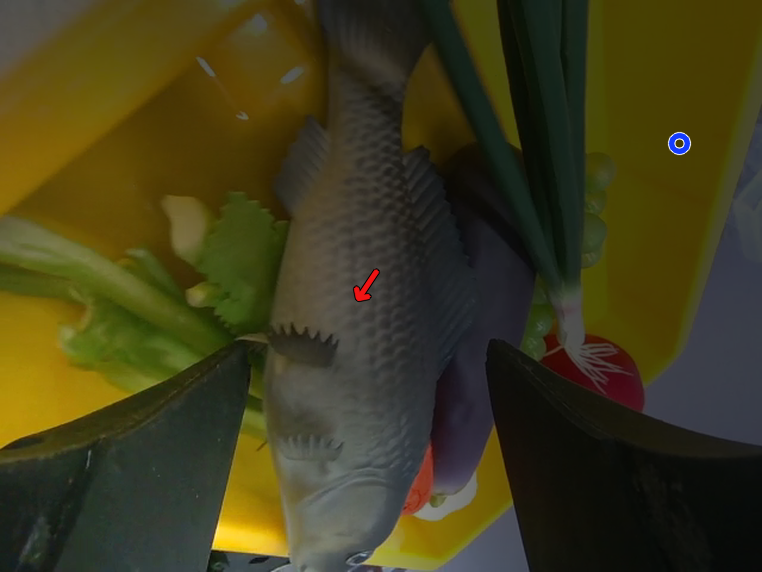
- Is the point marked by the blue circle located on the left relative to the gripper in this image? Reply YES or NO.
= NO.
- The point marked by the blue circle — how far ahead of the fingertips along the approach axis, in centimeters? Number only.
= 9.1
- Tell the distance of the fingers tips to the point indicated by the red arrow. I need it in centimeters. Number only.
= 2.6
